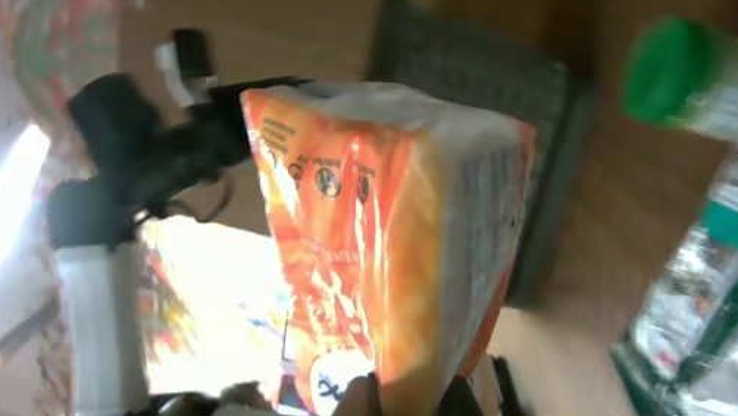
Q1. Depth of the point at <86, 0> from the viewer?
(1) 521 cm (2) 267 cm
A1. (2)

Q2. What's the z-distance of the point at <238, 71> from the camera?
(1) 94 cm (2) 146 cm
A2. (1)

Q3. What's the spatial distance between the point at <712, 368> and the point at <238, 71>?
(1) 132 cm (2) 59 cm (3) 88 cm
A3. (3)

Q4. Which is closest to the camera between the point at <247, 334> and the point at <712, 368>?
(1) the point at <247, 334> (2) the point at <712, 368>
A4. (2)

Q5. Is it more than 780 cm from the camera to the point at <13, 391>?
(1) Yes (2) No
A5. (2)

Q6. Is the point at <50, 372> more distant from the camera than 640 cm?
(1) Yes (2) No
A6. (2)

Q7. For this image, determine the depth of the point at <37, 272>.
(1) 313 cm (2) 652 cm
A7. (1)

